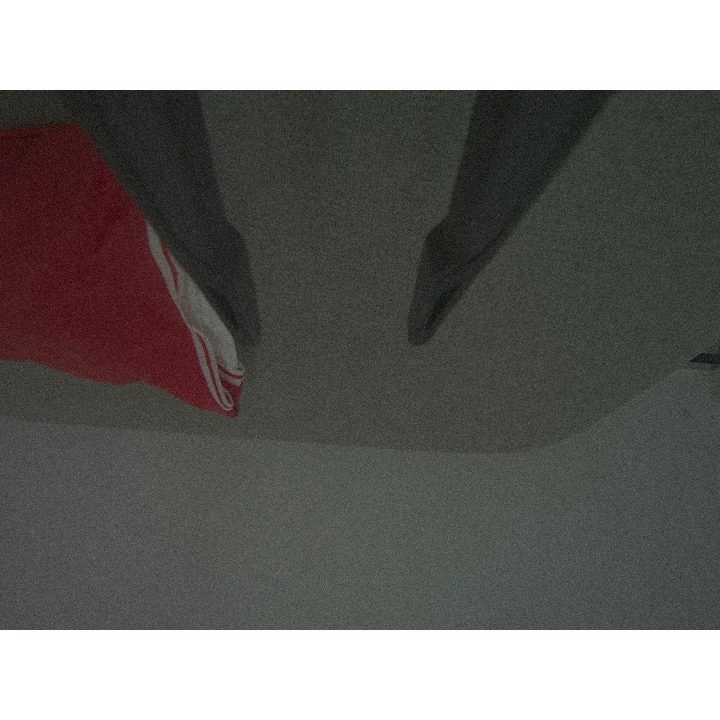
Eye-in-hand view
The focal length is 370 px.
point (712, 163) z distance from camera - 17.5 cm.
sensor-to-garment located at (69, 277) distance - 18.8 cm.
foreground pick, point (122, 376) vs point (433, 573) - Point (122, 376).
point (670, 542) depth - 62.6 cm.
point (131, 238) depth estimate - 17.8 cm.
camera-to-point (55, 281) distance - 18.7 cm.
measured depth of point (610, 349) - 30.1 cm.
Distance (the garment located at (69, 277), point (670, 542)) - 88.6 cm.
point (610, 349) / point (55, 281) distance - 39.0 cm.
